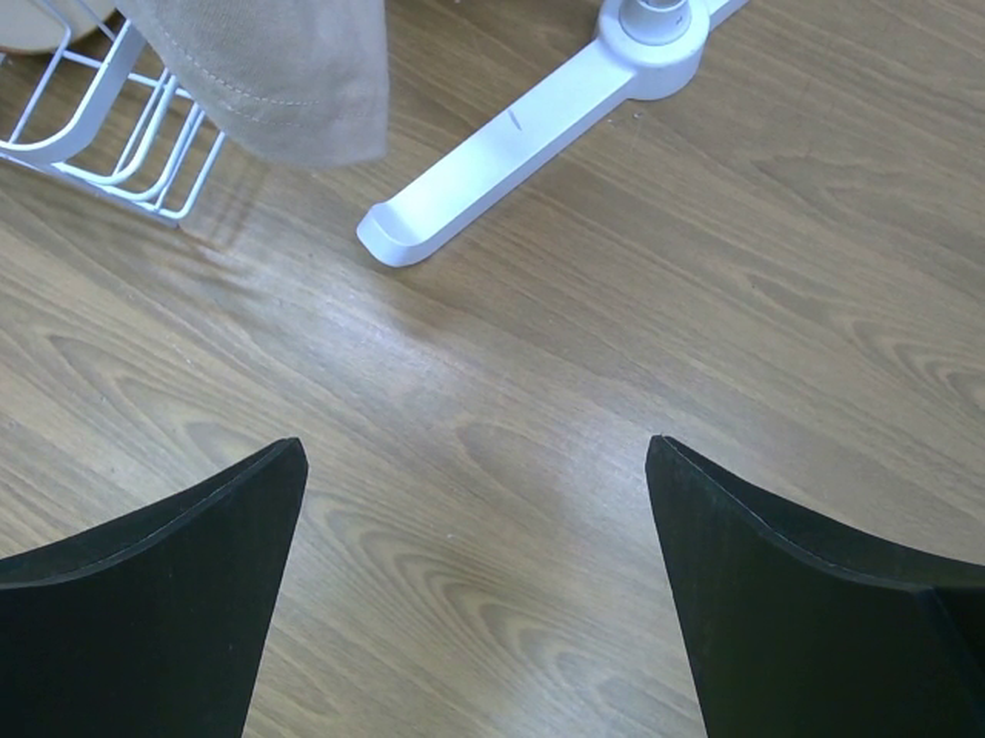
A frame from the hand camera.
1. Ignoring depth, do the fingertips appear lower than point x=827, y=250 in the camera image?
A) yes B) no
A)
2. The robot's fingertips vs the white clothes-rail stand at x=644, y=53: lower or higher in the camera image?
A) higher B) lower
B)
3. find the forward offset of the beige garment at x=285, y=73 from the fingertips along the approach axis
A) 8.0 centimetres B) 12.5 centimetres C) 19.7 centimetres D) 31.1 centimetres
A)
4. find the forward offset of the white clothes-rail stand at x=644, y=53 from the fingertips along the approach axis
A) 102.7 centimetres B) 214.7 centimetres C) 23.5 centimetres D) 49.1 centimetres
C)
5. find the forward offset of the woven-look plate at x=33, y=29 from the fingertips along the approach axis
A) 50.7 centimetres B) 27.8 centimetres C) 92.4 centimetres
B)
